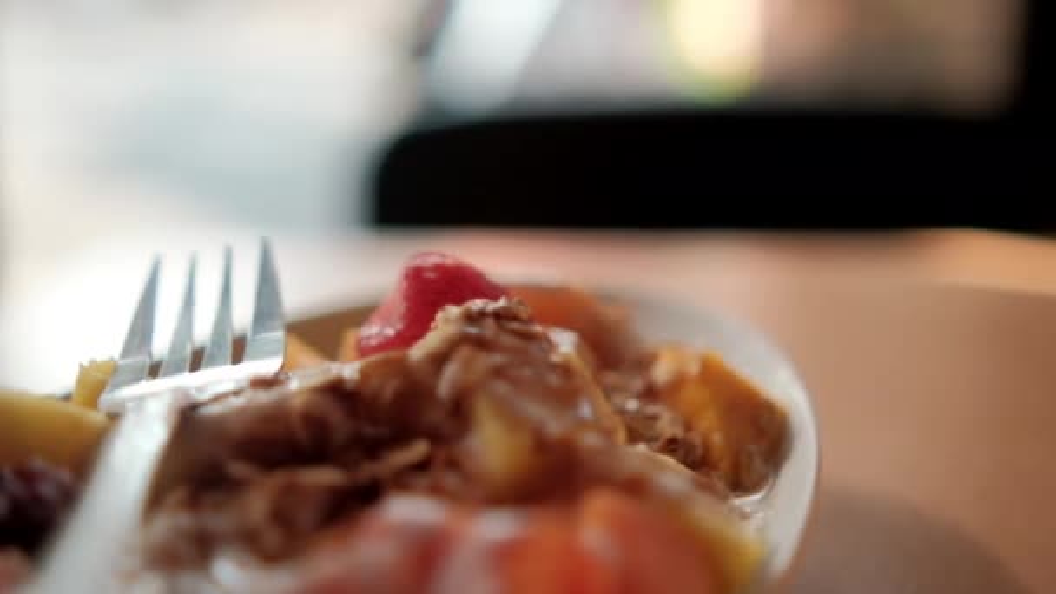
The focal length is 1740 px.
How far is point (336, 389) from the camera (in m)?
0.260
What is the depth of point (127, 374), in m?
0.306
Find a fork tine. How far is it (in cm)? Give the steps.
Pixel: (139, 336)
Edges: (125, 384), (160, 257)
Apparent size = √((160 - 125)² + (384 - 257)²) = 132 px
Real size ≈ 2.4 cm
Distance from the camera = focal length · real size / apparent size = 1740 · 2.4 / 132 = 31.6 cm
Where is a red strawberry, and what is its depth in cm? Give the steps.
Pixel: (422, 301)
Edges: (360, 343), (475, 268)
Apparent size = √((475 - 360)² + (343 - 268)²) = 137 px
Real size ≈ 2.5 cm
Distance from the camera = focal length · real size / apparent size = 1740 · 2.5 / 137 = 31.8 cm
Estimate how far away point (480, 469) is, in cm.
24.9
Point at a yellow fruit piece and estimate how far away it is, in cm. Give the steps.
Pixel: (723, 415)
Edges: (664, 348), (772, 471)
Apparent size = √((772 - 664)² + (471 - 348)²) = 164 px
Real size ≈ 3.0 cm
Distance from the camera = focal length · real size / apparent size = 1740 · 3.0 / 164 = 31.8 cm
